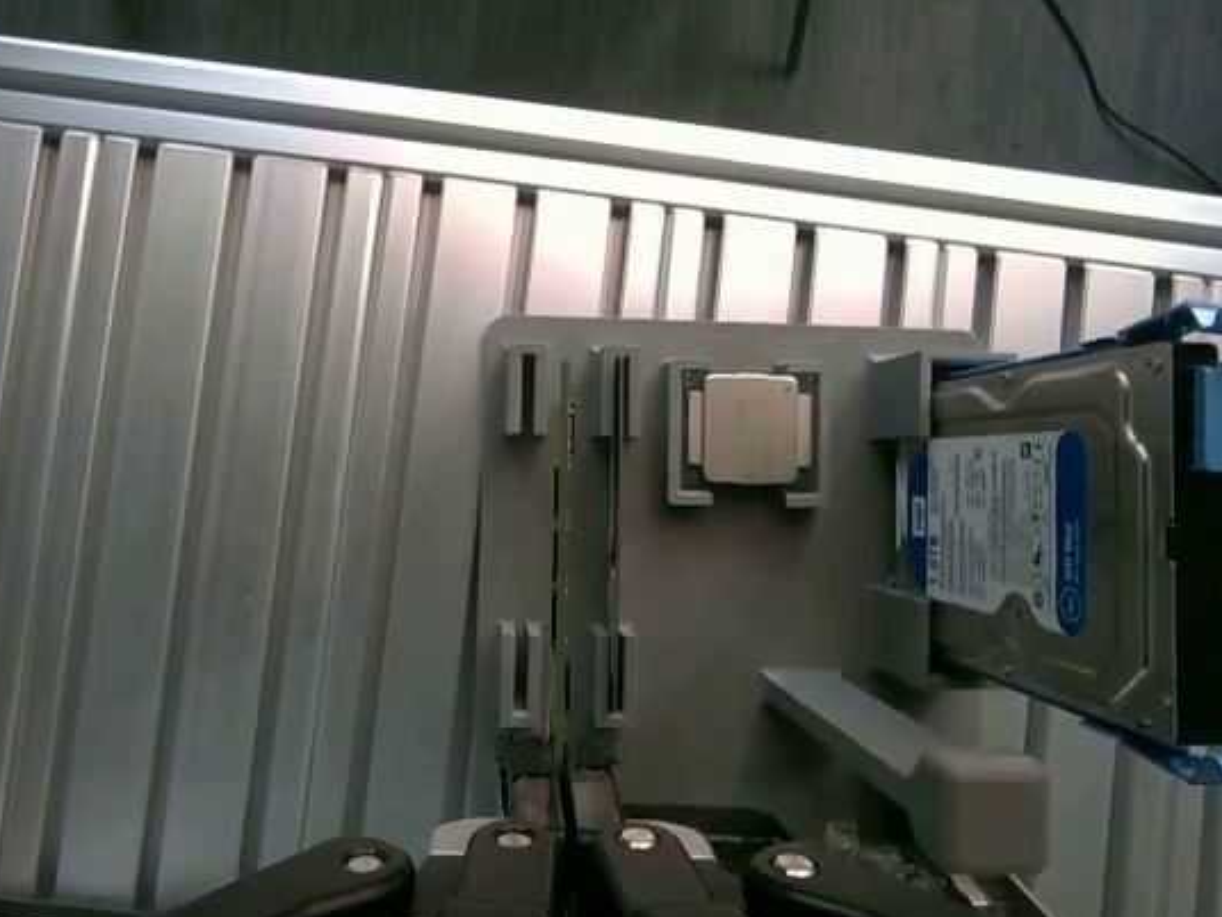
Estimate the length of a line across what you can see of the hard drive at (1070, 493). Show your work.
True size ≈ 10.2 cm
Edges: (1070, 354), (1070, 708)
Apparent size = 708 − 354 = 354 px
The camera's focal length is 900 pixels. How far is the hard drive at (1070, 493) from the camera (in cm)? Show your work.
Depth = focal length × true size / apparent size = 900 × 10.2 / 354 = 25.9 cm
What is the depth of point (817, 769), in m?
0.361
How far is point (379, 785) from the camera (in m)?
0.360
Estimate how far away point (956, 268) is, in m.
0.382
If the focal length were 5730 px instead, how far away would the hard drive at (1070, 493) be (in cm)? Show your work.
Depth = focal length × true size / apparent size = 5730 × 10.2 / 354 = 165.1 cm
